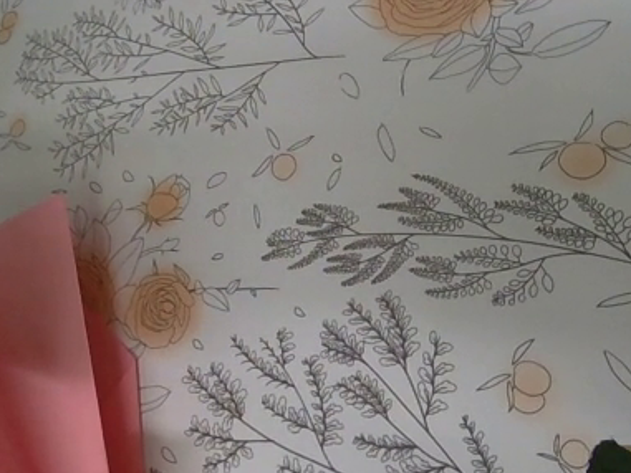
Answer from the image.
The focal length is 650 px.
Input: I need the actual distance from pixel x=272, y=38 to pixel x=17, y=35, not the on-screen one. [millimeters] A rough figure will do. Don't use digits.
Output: One hundred thirty-five millimetres.
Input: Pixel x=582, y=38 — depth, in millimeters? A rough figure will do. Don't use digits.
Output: One hundred eighty-eight millimetres.
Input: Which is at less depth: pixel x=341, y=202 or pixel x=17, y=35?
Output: Pixel x=341, y=202.
